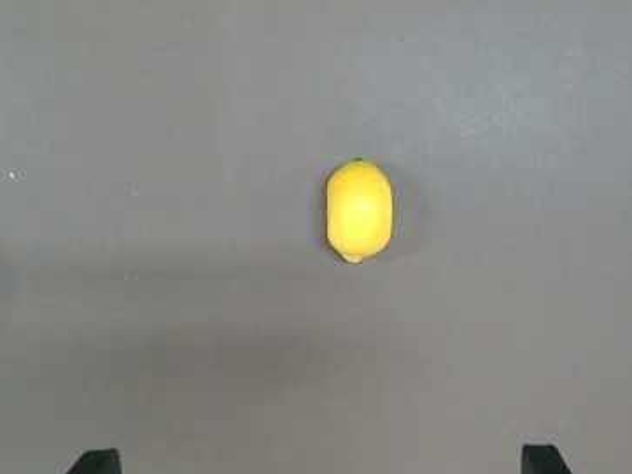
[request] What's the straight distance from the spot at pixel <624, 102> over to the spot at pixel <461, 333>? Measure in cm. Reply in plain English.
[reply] The distance is about 26.5 cm.
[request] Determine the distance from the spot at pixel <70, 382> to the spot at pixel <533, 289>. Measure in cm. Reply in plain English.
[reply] About 45.5 cm.
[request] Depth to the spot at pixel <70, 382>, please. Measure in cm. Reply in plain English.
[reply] Looks like 68.0 cm.
